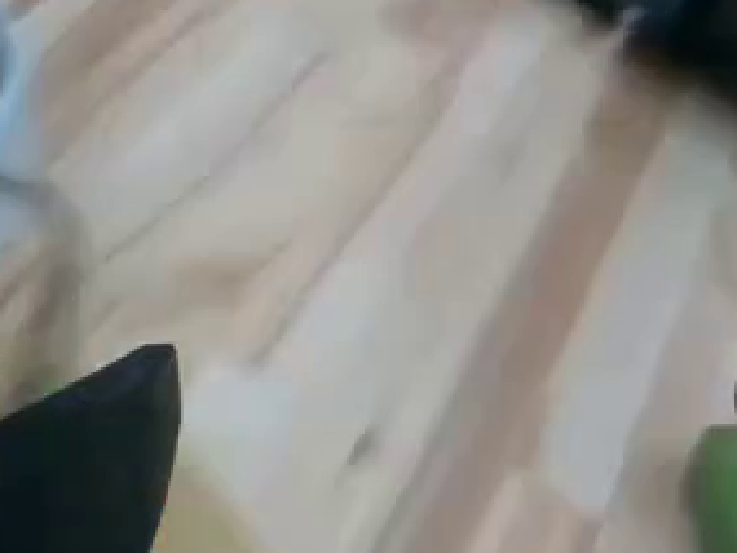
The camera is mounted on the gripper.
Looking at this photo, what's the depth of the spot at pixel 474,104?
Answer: 450 mm
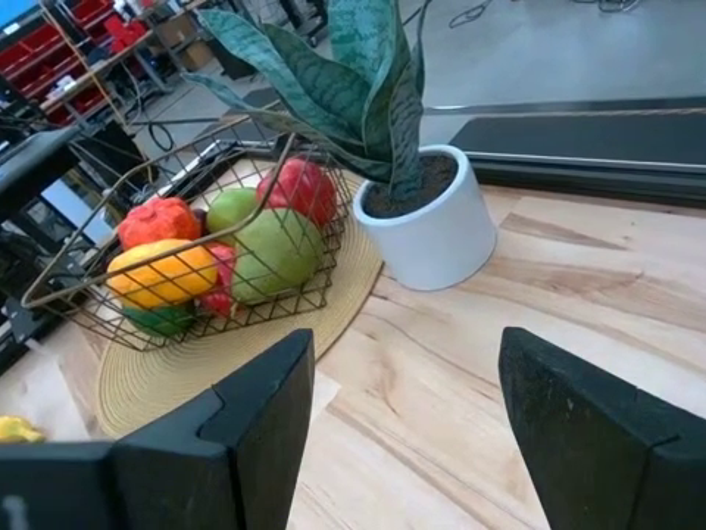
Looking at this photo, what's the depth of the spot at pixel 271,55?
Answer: 334 mm
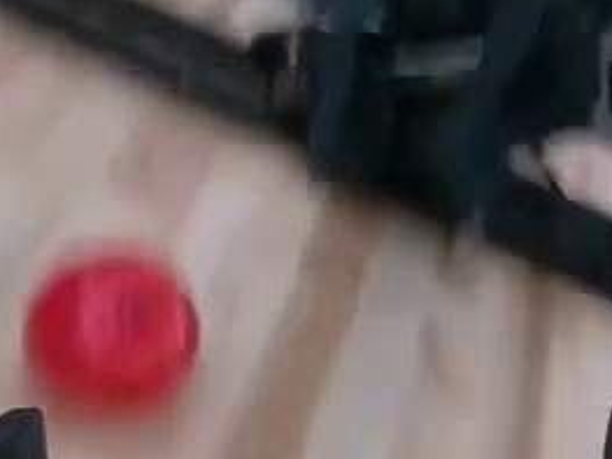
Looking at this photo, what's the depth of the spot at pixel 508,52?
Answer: 302 mm
